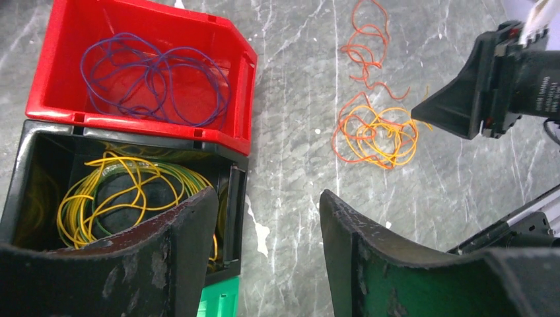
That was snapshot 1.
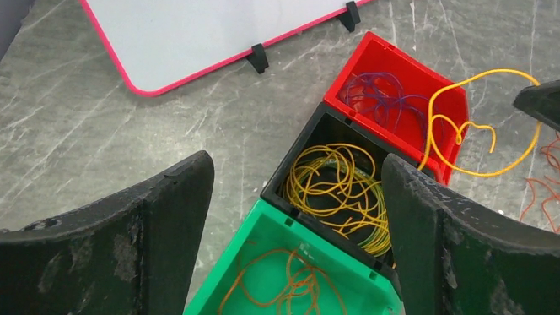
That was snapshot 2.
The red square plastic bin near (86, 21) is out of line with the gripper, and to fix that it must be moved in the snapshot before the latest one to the right.
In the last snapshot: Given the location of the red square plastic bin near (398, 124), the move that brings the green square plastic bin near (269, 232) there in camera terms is 15.7 cm to the right, 10.3 cm up and 12.7 cm forward.
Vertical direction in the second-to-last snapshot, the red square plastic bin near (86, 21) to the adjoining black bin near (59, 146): down.
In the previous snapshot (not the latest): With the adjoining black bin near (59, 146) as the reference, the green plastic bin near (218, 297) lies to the right in the picture.
